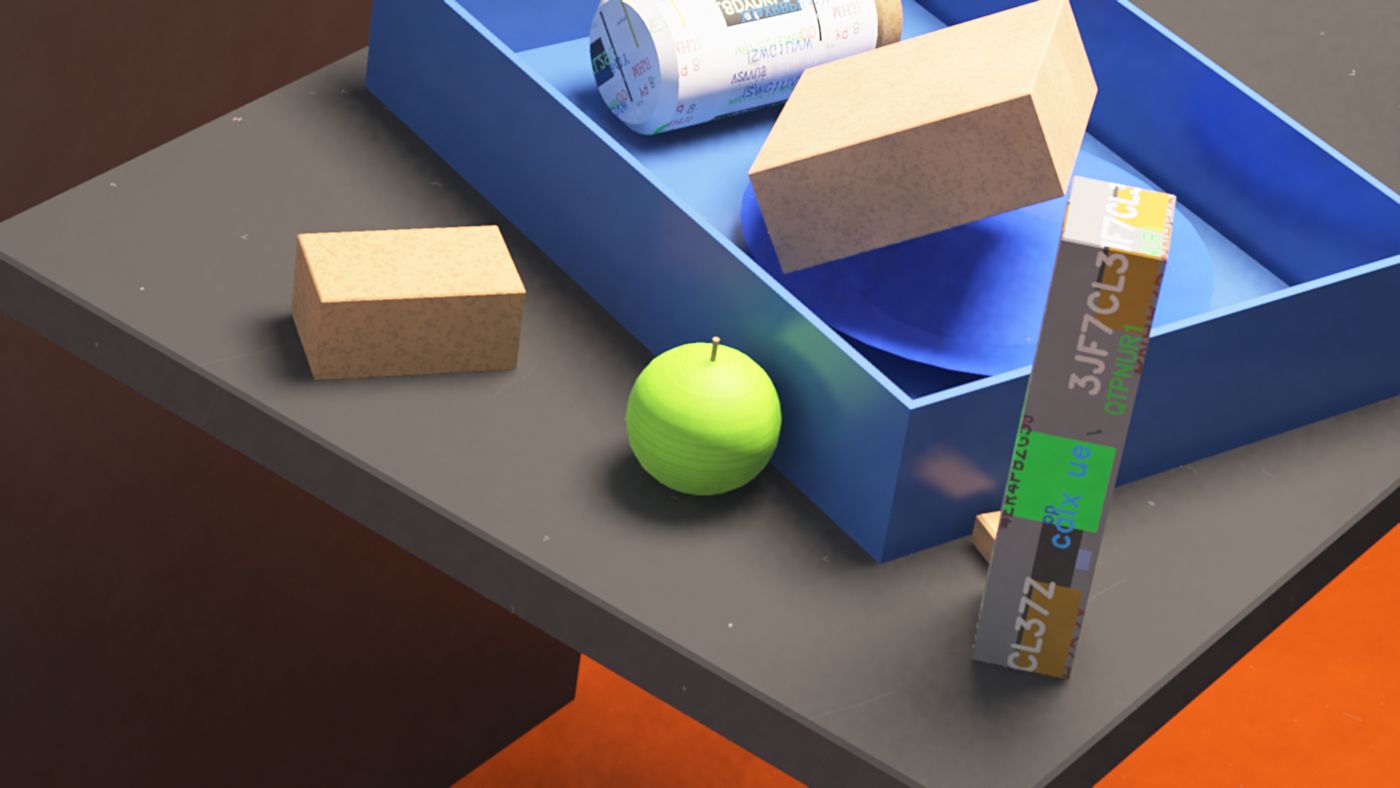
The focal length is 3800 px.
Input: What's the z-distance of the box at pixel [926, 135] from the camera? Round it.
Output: Approx. 5 ft.
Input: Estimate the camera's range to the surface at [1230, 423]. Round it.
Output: Approx. 5 ft.
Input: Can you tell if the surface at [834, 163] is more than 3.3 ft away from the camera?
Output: Yes.
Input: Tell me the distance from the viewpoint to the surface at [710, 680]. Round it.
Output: Approx. 5 ft.
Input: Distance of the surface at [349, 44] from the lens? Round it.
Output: Approx. 7 ft.
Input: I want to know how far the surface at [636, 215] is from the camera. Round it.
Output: Approx. 5 ft.
